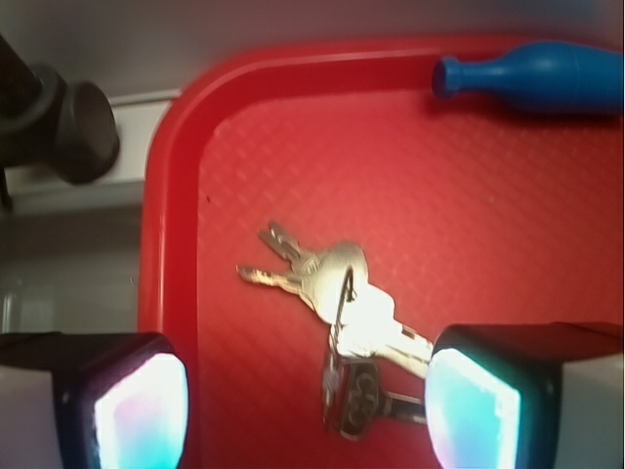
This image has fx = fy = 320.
| the keys located at <345, 322> camera depth | 12.4 cm. |
| depth to the spot at pixel <567, 260> | 12.9 cm. |
| blue bottle pixel | <538, 76> |
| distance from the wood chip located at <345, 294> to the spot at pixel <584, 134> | Not found. |
| camera-to-spot at pixel <613, 166> distance | 13.9 cm. |
